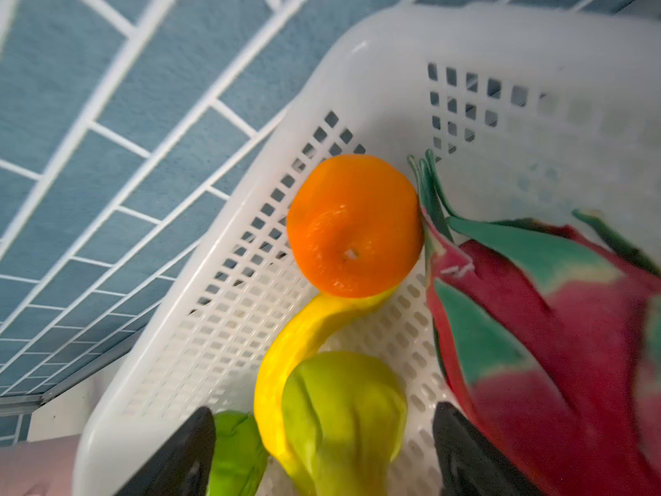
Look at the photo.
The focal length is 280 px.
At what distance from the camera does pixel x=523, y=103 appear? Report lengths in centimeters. About 12.4 cm.
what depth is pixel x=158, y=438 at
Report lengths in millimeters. 212 mm, roughly.
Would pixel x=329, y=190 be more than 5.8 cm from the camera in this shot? Yes
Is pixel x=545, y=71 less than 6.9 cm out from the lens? No
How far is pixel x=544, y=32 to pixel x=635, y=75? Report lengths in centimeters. Looks like 2.9 cm.
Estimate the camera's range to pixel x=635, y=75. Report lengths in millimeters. About 90 mm from the camera.
